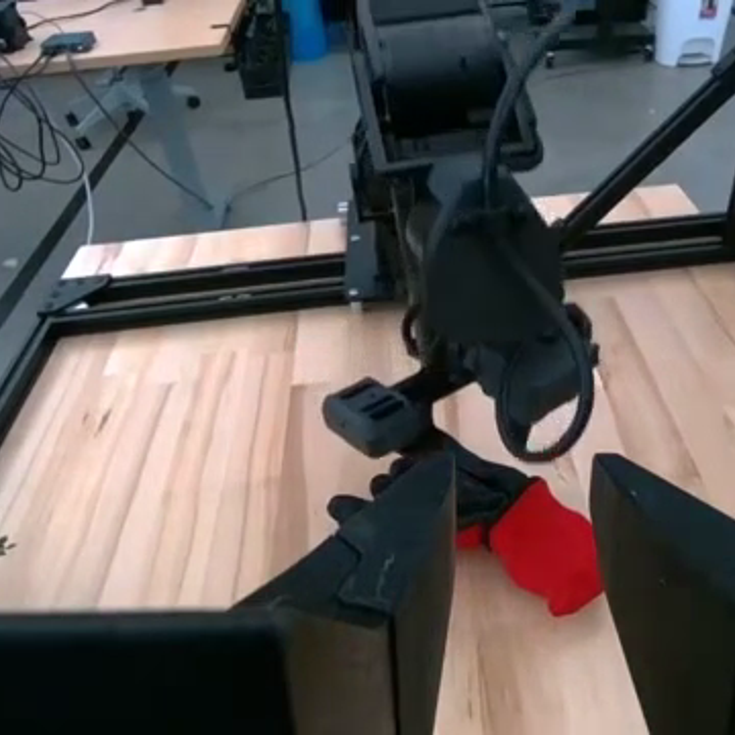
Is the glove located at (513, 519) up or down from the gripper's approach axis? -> Down.
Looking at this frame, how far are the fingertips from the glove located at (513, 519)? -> Approx. 0.327 m.
